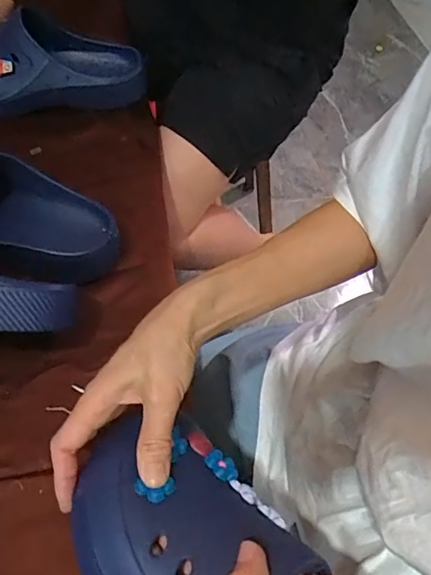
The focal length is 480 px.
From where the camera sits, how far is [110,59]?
2.248 ft

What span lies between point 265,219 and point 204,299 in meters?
0.797

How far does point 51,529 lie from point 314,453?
229 millimetres

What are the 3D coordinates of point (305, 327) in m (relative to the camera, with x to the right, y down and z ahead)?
(0.112, 0.050, 0.613)

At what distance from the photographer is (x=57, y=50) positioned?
64.7 centimetres

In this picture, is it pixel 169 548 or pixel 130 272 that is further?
pixel 130 272

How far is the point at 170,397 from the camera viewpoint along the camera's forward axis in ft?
0.998

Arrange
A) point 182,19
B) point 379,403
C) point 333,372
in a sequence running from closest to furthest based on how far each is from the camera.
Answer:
point 379,403
point 333,372
point 182,19

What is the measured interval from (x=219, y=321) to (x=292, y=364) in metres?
0.220

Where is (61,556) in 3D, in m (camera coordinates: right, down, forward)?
(-0.116, 0.203, 0.357)

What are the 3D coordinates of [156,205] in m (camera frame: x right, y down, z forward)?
(-0.073, -0.100, 0.587)

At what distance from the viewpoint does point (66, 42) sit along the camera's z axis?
64.0cm

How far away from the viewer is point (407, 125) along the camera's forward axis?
338mm

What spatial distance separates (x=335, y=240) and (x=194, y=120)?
1.390 feet

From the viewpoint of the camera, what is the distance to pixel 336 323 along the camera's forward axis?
579 millimetres

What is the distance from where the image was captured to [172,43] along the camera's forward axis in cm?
77.7

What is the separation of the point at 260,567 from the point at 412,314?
0.538 ft

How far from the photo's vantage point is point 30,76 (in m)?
0.610

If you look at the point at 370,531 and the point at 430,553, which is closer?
the point at 430,553

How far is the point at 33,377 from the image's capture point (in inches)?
17.13

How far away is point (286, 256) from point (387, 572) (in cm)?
24.6

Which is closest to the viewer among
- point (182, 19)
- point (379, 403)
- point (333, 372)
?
point (379, 403)

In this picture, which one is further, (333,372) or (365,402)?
(333,372)
